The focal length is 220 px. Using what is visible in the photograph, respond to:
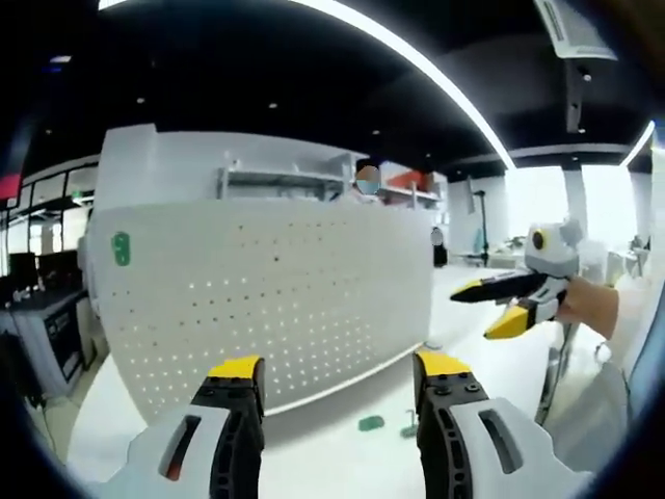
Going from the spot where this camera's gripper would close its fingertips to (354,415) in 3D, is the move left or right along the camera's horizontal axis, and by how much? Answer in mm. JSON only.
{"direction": "right", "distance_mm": 37}

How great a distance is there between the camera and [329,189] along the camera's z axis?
3218 mm

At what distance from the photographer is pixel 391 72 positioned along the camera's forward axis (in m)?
1.69

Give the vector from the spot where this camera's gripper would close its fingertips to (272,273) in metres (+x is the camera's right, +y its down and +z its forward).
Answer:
(-0.091, -0.022, 0.194)

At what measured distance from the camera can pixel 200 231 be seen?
0.26m

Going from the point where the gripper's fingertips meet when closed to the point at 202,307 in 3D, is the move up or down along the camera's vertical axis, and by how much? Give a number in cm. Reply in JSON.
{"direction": "down", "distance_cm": 2.2}

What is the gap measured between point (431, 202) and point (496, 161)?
2.24 m

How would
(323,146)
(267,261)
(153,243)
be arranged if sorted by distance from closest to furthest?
(153,243) → (267,261) → (323,146)

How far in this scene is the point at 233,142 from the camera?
235.0 centimetres

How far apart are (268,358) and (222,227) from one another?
0.699 feet

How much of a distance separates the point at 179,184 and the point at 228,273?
100.71 inches

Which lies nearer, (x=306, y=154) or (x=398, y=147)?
(x=306, y=154)

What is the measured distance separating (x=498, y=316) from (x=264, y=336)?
2.591 feet

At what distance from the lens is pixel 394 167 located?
4.04 meters

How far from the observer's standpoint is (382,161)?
388.5 cm

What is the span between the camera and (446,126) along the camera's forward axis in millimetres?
2776

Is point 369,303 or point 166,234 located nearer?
point 166,234

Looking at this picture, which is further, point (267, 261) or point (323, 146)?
point (323, 146)

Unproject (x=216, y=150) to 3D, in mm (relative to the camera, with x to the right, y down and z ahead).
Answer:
(-1477, -1294, 2236)

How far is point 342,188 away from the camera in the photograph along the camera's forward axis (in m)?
3.17

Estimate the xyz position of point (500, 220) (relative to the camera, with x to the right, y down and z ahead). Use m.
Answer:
(4.017, -0.819, 4.249)

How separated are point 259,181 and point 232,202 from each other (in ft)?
7.78

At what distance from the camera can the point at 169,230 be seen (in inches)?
9.08

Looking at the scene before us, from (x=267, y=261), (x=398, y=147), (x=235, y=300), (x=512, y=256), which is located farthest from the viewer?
(x=398, y=147)

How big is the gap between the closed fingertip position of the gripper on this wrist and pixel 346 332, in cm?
29.4

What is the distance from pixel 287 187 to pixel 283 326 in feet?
9.11

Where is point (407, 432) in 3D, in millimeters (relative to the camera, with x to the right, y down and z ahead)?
(113, 278, 247)
